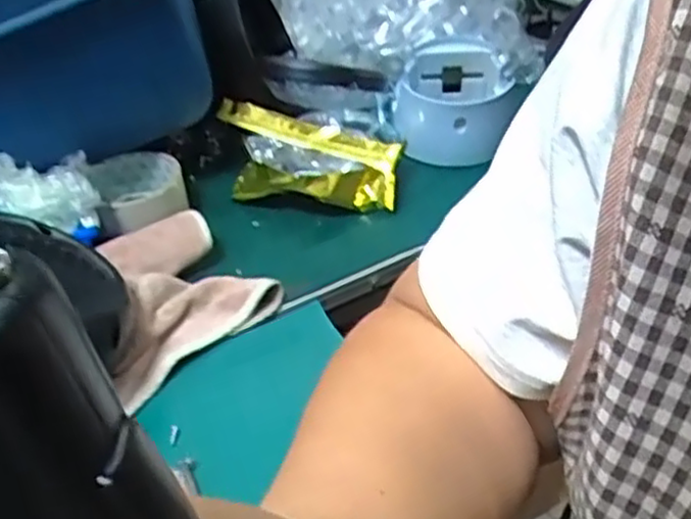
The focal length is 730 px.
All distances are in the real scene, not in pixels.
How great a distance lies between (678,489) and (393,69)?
22.57 inches

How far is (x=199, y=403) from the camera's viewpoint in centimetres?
50.0

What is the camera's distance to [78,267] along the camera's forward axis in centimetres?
43.7

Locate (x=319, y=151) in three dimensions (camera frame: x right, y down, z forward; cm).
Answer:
(-2.1, -9.0, 61.7)

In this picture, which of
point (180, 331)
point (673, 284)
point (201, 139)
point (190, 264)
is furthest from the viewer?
point (201, 139)

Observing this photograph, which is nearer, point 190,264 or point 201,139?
point 190,264

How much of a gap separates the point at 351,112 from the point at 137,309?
0.293 meters

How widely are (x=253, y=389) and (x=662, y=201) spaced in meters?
0.352

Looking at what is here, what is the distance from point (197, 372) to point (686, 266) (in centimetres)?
33.3

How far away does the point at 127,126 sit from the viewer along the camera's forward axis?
92.0 centimetres

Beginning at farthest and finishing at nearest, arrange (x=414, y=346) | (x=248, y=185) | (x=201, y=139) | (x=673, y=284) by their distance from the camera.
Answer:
(x=201, y=139)
(x=248, y=185)
(x=414, y=346)
(x=673, y=284)

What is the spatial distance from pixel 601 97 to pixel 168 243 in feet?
1.171

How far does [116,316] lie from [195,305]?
8.8cm

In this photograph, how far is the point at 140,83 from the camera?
0.821m

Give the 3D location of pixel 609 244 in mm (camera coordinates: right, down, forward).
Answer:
(91, -5, 254)

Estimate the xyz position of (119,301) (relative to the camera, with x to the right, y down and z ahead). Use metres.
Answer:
(-0.134, 0.025, 0.436)

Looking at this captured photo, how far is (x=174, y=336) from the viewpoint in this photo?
0.484 m

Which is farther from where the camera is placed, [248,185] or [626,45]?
[248,185]

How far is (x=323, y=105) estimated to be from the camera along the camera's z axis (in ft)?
2.169

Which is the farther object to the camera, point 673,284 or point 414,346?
point 414,346

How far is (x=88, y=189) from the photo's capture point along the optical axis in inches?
20.08

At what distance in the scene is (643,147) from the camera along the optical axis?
9.44 inches

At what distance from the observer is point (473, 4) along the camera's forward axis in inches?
28.55
